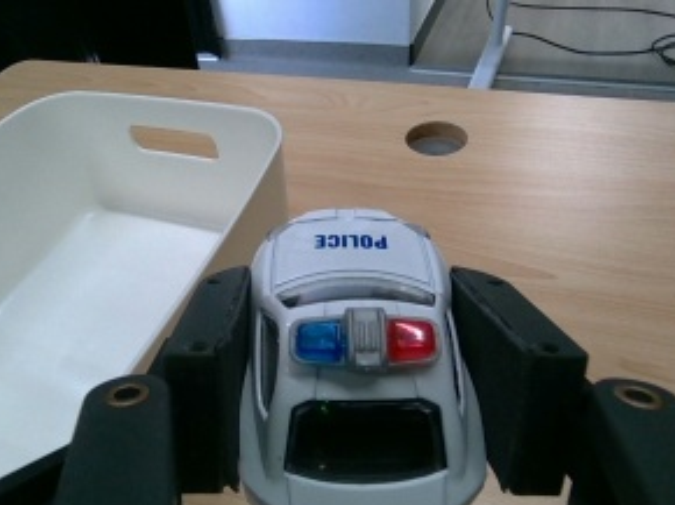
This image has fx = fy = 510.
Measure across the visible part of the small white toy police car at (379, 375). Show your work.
Physical size ≈ 3.7 cm
Endpoints: (247, 375), (466, 375)
Apparent size = 466 - 247 = 219 px
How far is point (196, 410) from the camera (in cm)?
7.3
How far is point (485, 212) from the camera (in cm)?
35.0
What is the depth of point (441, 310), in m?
0.088
